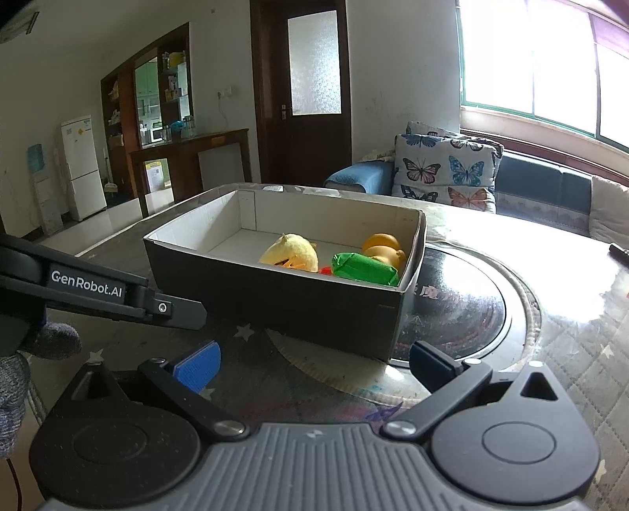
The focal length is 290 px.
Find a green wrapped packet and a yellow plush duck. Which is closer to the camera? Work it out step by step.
Green wrapped packet: pixel (363, 267), depth ~ 23.2 cm
Yellow plush duck: pixel (293, 251), depth ~ 28.4 cm
Compare the depths: 23.2 < 28.4
Answer: green wrapped packet
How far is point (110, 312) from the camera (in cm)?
9.7
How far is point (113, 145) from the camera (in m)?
3.311
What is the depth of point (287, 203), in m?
0.407
